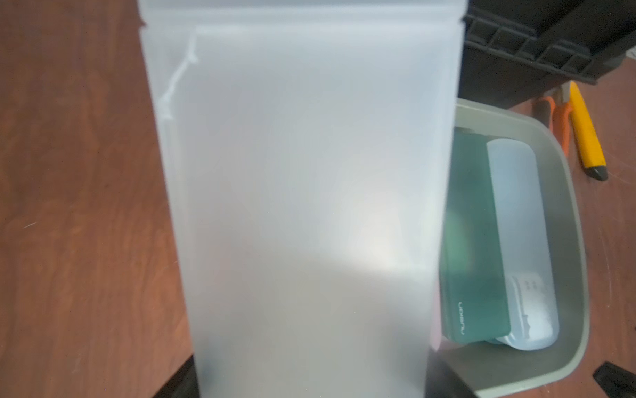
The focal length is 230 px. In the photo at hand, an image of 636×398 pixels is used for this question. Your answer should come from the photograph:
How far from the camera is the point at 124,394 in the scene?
0.592 feet

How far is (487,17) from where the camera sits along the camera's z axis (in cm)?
19.3

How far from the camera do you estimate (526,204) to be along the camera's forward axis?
0.28 metres

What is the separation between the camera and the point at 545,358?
23.8 cm

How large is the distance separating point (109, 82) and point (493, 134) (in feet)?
1.36

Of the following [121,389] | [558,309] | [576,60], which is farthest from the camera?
[558,309]

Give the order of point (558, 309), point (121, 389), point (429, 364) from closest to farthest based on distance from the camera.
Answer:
point (429, 364) < point (121, 389) < point (558, 309)

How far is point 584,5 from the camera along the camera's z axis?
0.18 meters

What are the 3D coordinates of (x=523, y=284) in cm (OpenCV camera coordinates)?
(22.6, 8.8, 25.6)

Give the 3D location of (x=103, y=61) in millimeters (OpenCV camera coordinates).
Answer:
(-200, -120, 218)

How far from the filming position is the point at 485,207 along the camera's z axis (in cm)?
25.3

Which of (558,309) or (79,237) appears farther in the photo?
(558,309)

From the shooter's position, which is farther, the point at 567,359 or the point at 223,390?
the point at 567,359

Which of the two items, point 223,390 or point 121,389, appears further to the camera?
point 121,389

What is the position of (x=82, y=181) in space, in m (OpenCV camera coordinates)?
(-0.202, -0.014, 0.198)

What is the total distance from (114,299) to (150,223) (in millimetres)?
63

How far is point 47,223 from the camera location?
18.7cm

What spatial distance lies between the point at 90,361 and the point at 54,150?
0.17 m

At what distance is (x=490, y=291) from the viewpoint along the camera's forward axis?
23.6 centimetres

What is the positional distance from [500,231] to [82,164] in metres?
0.42

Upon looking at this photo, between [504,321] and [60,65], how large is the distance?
0.47 metres

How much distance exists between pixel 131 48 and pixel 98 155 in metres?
0.10

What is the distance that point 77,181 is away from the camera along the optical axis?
7.75 inches
